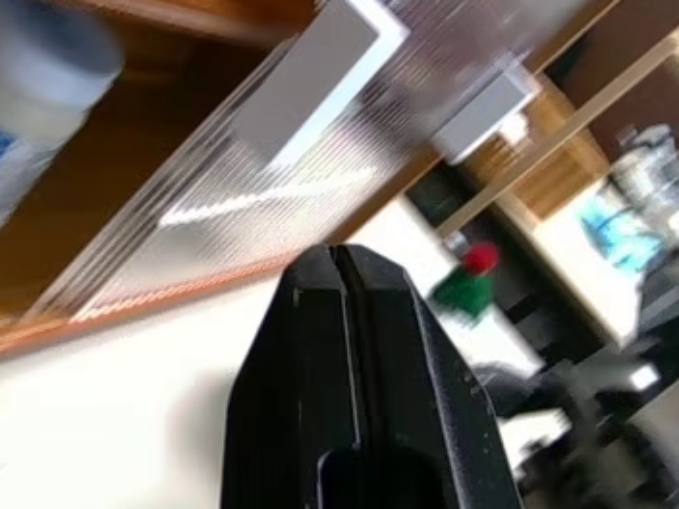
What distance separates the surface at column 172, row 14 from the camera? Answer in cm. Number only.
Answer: 20.9
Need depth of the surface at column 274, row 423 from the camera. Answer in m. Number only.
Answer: 0.074
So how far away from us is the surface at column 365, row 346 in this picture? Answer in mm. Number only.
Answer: 82
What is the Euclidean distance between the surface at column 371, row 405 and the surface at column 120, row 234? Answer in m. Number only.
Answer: 0.253
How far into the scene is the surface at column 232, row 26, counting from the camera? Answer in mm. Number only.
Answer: 227
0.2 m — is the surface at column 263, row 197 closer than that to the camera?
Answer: Nope
